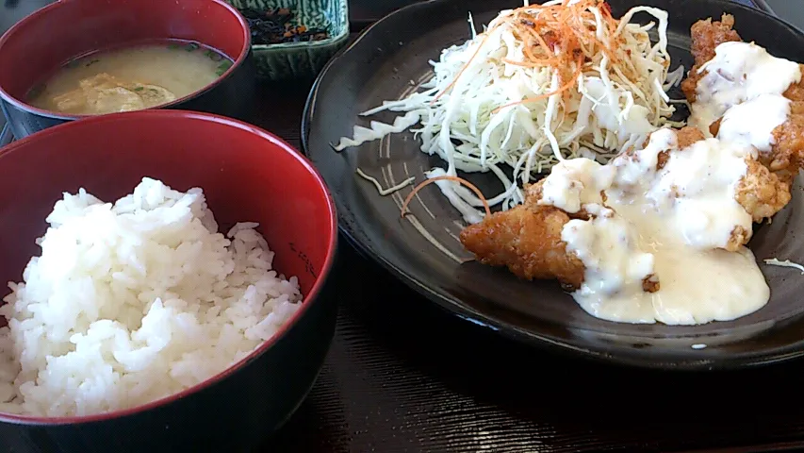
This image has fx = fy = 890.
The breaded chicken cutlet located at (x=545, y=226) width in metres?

About 0.053 m.

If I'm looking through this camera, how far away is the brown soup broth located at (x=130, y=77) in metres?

Roughly 0.383 m from the viewpoint.

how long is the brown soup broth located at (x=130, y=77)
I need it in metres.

It's about 0.089 m long.

